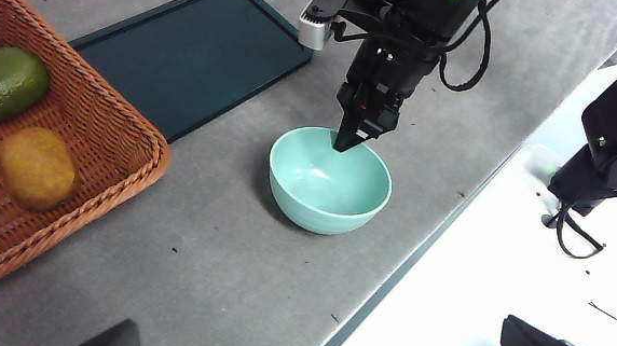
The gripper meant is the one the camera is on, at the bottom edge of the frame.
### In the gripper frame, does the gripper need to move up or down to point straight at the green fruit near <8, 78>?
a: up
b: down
a

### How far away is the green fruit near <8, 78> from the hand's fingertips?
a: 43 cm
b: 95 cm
a

